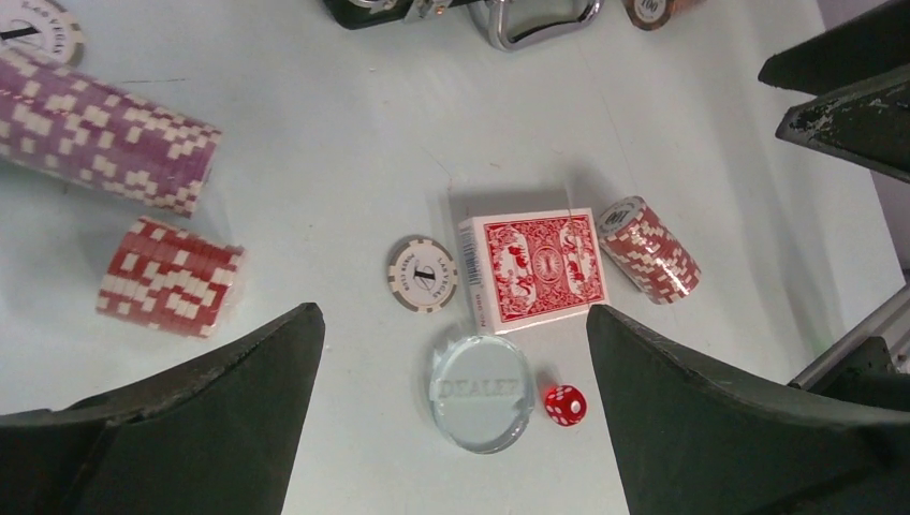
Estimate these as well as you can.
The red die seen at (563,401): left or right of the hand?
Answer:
Right
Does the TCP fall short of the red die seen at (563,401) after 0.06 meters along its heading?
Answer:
No
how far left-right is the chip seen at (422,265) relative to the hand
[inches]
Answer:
0.7 inches left
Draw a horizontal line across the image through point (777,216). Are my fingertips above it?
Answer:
No
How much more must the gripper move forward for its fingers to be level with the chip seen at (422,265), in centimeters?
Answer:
7.5 centimeters
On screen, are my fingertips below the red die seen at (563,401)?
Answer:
No
